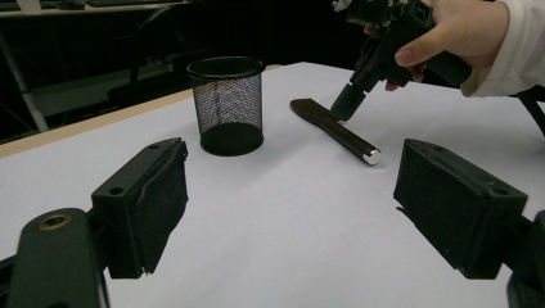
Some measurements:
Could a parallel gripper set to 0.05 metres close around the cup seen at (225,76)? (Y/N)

N

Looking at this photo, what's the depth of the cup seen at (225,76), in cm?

~28.4 centimetres

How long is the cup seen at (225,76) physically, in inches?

~4.9 inches

